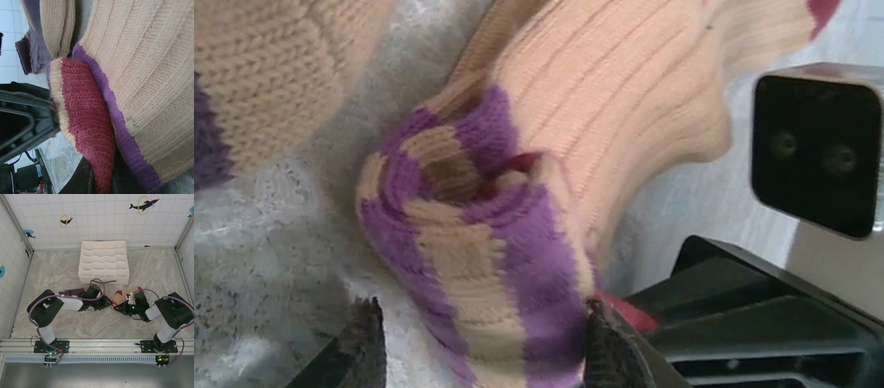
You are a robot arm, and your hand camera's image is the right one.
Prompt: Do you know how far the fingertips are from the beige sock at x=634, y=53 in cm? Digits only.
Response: 7.1

